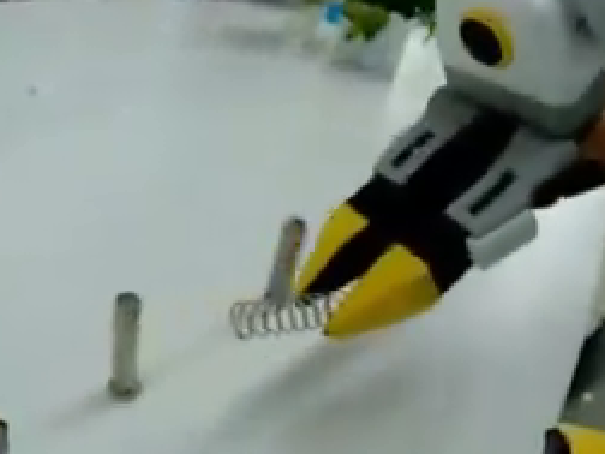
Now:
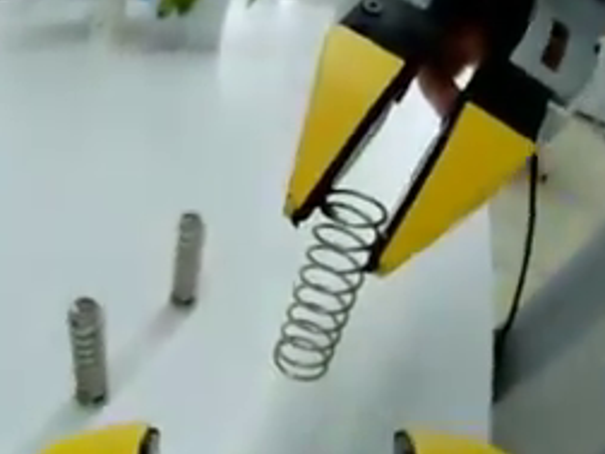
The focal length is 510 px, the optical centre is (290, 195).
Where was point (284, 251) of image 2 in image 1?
hidden
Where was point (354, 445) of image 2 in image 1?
[462, 379]
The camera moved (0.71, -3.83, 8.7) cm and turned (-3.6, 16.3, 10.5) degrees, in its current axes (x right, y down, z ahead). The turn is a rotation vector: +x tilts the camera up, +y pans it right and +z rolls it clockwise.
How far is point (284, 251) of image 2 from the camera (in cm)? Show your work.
Match in image 1: hidden, so can't triangulate
Depth ≈ 35.2 cm
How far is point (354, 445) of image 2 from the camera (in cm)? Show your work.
Match in image 1: (462, 379)
Lens distortion: too large to triangulate
Depth ≈ 21.6 cm
